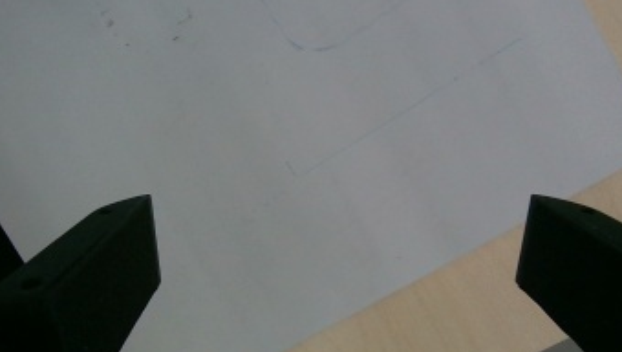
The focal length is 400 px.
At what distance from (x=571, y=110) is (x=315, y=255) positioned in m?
0.245

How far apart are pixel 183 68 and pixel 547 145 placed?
0.316 meters

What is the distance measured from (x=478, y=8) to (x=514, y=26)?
0.033 metres

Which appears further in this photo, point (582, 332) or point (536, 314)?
point (536, 314)

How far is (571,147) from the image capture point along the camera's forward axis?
0.334 m

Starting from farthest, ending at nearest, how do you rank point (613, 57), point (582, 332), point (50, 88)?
point (50, 88), point (613, 57), point (582, 332)

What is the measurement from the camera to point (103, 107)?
0.352 metres

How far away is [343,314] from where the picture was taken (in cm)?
35.1

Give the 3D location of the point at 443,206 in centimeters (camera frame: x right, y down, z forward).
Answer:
(11.3, 2.6, 34.2)

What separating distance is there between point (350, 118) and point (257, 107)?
0.266 ft

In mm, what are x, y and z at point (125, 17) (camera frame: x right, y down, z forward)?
(-164, -139, 347)

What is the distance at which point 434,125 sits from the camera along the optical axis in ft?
1.112

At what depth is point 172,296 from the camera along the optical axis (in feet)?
1.173

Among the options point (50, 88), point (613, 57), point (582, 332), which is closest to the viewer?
point (582, 332)

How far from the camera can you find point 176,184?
1.156 feet

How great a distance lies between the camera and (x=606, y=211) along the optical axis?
0.337m

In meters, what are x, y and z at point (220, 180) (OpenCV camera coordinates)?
(-0.080, 0.004, 0.350)

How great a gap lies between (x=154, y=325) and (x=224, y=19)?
282mm

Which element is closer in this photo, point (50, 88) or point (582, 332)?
point (582, 332)

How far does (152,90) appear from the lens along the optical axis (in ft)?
1.147

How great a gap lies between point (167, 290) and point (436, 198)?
254 mm

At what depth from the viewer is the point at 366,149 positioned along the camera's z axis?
0.342 meters

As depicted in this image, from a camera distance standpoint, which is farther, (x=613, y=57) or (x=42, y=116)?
(x=42, y=116)
